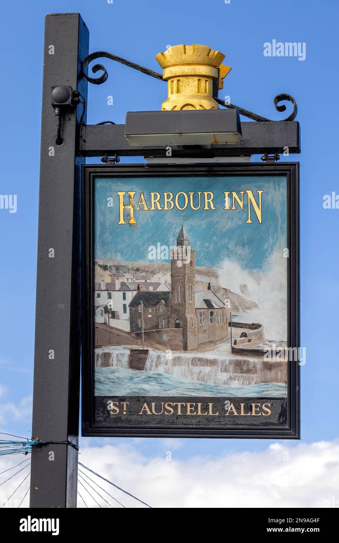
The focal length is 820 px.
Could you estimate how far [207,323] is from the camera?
23.3 ft

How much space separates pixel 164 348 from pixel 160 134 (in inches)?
72.6

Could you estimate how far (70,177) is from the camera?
23.6 ft

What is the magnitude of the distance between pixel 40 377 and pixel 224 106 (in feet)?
9.82

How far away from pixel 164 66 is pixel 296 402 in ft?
10.7

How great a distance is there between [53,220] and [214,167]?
1.49m

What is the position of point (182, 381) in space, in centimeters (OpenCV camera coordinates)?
(11, 95, 704)

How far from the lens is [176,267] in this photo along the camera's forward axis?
23.5 ft

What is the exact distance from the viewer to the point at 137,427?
6.99 meters

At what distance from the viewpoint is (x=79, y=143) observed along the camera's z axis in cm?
735

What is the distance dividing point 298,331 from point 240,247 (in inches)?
34.5

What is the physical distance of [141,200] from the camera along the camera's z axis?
7.25 metres

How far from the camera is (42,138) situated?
24.0 ft

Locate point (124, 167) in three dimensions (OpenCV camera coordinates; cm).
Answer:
(-40, -93, 728)

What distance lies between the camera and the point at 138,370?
7.08 meters

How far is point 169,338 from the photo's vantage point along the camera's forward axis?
23.3 ft

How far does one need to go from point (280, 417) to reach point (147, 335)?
1.34 meters

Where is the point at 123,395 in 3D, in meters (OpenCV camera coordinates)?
(-0.40, 1.07, 7.07)
